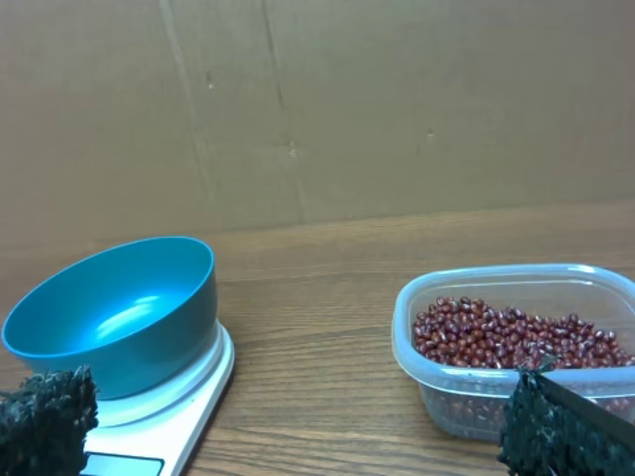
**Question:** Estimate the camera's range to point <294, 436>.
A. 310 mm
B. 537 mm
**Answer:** A. 310 mm

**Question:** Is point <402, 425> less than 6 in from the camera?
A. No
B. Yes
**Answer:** A. No

